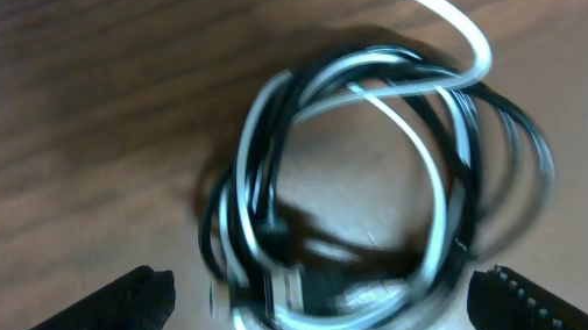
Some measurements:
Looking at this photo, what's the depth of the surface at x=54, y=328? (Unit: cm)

approximately 6.6 centimeters

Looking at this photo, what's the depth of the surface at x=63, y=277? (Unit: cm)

approximately 15.1 centimeters

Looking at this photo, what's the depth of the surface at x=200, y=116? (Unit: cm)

approximately 15.2 centimeters

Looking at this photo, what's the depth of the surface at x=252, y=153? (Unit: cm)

approximately 14.1 centimeters

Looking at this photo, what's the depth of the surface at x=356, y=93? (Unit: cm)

approximately 15.8 centimeters

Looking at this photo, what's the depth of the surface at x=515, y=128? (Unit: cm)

approximately 17.4 centimeters

